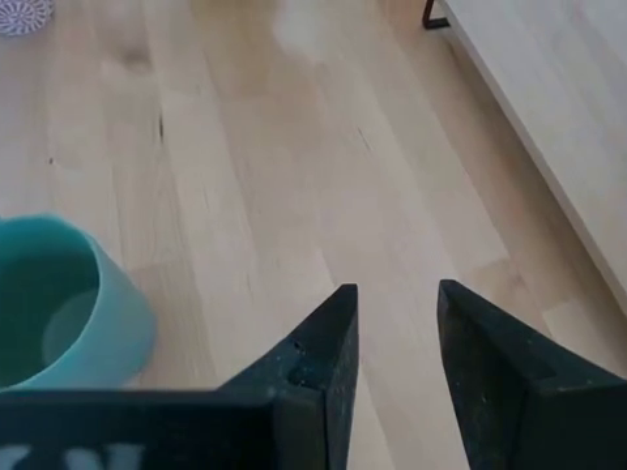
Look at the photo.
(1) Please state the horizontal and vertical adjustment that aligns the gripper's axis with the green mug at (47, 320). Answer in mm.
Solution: The gripper should go 214 mm left and 93 mm down.
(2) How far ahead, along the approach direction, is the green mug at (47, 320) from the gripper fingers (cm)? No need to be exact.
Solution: It's 14 cm.
